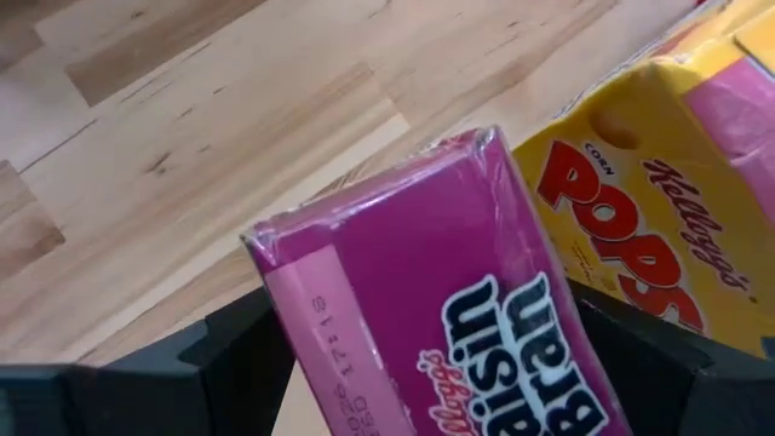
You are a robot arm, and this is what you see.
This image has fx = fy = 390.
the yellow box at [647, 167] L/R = right
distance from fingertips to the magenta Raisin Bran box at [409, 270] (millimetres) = 56
